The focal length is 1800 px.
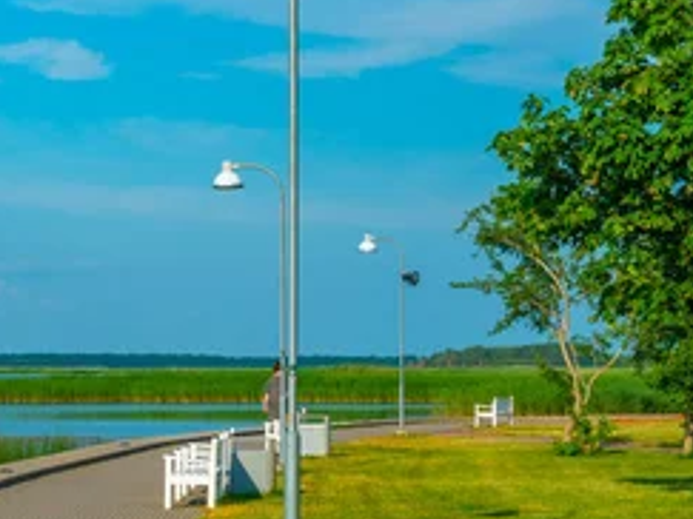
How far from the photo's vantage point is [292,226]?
17.8m

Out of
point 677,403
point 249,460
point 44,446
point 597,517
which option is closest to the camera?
point 597,517

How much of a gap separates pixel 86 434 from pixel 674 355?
94.3ft

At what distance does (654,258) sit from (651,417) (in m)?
50.2

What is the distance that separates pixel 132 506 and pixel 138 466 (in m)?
11.5

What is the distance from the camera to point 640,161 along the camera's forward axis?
98.0ft

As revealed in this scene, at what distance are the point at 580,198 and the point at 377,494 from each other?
263 inches

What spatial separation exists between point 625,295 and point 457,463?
1396 cm

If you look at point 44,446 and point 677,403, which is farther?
point 44,446

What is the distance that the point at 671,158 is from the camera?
29.4m

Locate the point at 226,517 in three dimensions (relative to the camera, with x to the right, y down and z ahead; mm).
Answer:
(-1861, 4026, 27982)

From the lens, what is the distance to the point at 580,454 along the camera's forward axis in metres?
47.0

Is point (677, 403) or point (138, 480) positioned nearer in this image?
point (138, 480)

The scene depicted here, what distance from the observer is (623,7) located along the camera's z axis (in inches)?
1235

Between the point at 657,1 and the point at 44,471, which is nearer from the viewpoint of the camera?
the point at 657,1

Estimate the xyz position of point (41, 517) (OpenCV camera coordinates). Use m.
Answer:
(-4.67, 3.96, 27.29)

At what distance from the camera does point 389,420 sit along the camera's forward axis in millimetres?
73289

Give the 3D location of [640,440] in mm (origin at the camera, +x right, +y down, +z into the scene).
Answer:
(8992, 5588, 56545)

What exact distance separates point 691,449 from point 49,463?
53.8ft

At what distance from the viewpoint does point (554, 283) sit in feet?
167

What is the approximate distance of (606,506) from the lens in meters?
30.2

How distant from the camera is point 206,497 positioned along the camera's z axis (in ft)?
105

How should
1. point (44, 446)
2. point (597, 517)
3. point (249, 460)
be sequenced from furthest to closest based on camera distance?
1. point (44, 446)
2. point (249, 460)
3. point (597, 517)
